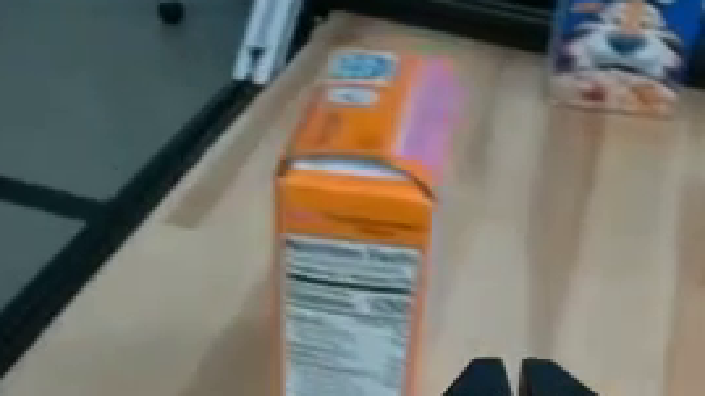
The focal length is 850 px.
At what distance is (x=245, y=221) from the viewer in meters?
0.39

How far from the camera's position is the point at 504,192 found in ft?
1.37

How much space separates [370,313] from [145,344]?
0.424 ft

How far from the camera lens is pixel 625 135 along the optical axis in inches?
18.49

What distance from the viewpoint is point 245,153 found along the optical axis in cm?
43.7

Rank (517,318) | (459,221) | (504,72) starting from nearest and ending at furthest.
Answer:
(517,318)
(459,221)
(504,72)

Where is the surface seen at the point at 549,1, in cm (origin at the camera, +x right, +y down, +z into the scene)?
(13.1, -13.0, 57.0)

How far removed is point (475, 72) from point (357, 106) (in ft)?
1.00

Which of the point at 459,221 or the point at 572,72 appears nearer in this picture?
the point at 459,221

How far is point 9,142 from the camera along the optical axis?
192.1cm

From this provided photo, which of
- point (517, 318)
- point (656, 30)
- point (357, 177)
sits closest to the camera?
point (357, 177)

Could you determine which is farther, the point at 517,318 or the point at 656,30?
the point at 656,30

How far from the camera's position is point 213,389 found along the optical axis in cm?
31.2

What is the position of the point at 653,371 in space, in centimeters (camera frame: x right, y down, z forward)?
(11.9, 6.8, 32.6)

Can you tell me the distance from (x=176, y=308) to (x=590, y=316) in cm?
16.9

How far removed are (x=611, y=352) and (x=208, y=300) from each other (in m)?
0.16

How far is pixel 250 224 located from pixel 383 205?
0.19 m

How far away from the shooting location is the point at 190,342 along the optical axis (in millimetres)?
330

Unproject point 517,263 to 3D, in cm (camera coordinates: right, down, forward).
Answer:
(7.4, 2.9, 37.6)

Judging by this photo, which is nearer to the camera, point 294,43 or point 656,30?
point 656,30

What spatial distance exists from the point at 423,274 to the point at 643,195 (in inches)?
9.42

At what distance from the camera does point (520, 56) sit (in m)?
0.54

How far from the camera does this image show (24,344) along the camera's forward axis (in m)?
0.33
